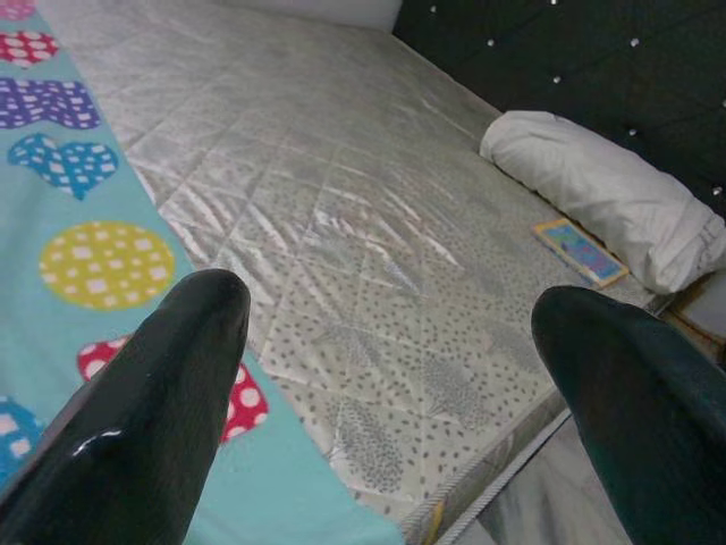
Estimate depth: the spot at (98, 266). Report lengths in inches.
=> 20.3
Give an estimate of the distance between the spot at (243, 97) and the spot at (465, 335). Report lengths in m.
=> 0.673
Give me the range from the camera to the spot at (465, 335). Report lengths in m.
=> 0.678
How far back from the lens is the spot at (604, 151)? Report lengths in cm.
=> 114.7
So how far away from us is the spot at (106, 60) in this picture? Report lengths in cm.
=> 85.4
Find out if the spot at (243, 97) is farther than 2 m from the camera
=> No.
